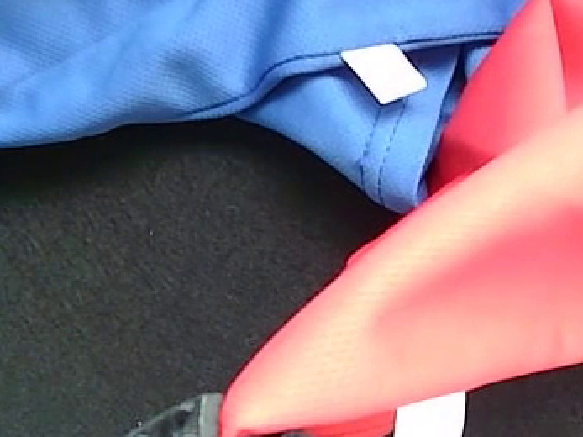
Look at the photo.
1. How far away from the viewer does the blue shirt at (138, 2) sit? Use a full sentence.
Measured from the camera, the blue shirt at (138, 2) is 0.188 meters away.
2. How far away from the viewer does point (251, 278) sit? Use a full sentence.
Measured from the camera, point (251, 278) is 0.228 meters away.
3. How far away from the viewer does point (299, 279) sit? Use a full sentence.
Measured from the camera, point (299, 279) is 0.223 meters away.
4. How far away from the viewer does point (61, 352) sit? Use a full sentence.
Measured from the camera, point (61, 352) is 0.239 meters away.
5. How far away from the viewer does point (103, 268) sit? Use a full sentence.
Measured from the camera, point (103, 268) is 0.234 meters away.
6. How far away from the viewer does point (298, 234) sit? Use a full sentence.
Measured from the camera, point (298, 234) is 0.223 meters away.
